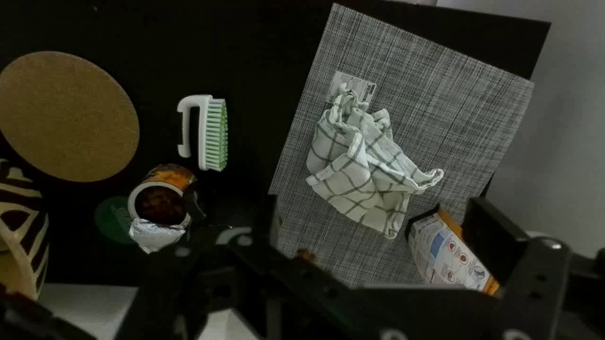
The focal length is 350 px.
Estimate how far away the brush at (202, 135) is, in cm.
47.6
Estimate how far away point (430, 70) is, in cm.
47.6
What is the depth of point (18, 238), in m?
0.38
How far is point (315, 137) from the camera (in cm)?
47.6
